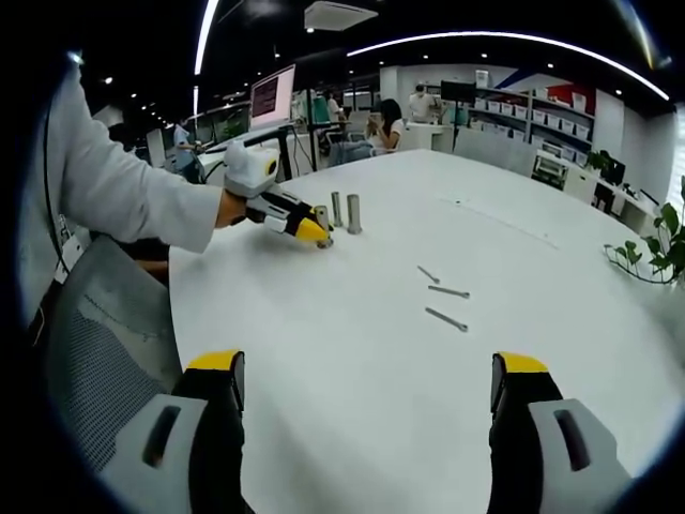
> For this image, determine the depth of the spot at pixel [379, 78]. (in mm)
4791 mm
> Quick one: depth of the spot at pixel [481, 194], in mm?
527 mm
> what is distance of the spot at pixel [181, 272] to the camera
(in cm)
32 cm
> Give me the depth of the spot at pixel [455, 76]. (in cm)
368 cm
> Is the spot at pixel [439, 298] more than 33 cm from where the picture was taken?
no
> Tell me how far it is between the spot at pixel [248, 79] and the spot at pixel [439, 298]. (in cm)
642 cm
